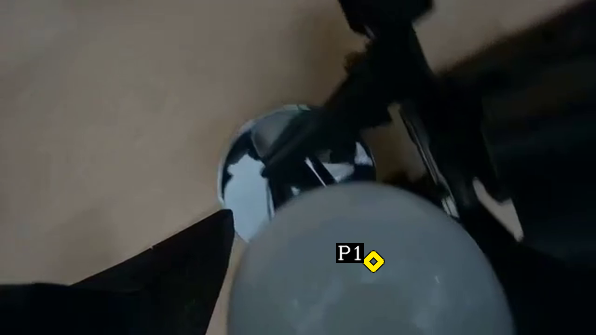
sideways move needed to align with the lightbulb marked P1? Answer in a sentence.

The horizontal offset in the image from the tool tip to the lightbulb marked P1 is 4 mm to the right.

